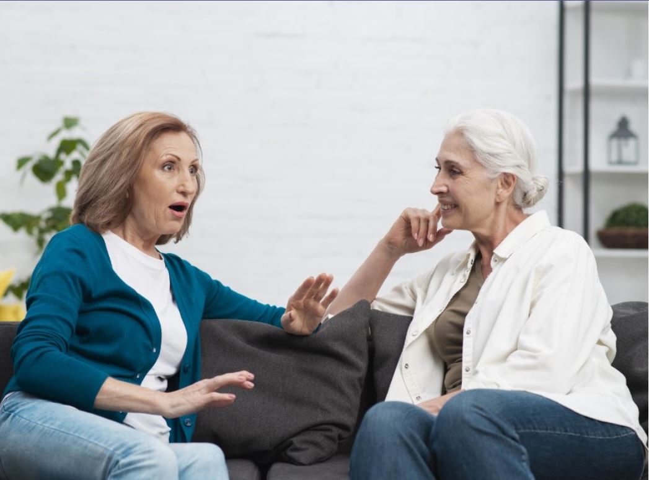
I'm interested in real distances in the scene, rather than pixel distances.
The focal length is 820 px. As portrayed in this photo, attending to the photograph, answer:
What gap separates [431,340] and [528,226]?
400 mm

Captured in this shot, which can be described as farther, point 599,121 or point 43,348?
point 599,121

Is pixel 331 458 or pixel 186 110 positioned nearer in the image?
pixel 331 458

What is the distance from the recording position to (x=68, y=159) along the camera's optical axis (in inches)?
169

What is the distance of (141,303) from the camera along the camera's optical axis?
6.48 ft

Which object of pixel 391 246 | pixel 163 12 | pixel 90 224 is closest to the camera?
pixel 90 224

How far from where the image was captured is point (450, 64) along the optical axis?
4496 mm

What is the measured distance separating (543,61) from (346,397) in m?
3.00

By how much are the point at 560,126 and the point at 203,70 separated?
6.50ft

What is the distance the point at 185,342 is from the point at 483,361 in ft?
2.44

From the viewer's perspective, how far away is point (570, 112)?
4.64m

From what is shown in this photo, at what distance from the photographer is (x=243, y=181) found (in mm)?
4367

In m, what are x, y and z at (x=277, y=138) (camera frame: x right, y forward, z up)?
(-0.25, 4.40, 0.54)

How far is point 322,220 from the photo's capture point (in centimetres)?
441

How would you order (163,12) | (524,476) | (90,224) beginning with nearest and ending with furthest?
(524,476) → (90,224) → (163,12)

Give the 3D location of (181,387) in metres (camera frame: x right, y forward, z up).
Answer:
(-0.36, 2.08, -0.37)

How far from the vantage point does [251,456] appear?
2.22 meters

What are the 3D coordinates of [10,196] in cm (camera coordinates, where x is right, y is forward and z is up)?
(-162, 425, 22)

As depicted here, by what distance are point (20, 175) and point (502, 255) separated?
2972 mm

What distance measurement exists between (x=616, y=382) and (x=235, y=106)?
2866 millimetres

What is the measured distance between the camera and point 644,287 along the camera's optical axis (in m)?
4.72

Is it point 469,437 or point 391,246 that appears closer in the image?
point 469,437

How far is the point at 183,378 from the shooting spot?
210cm
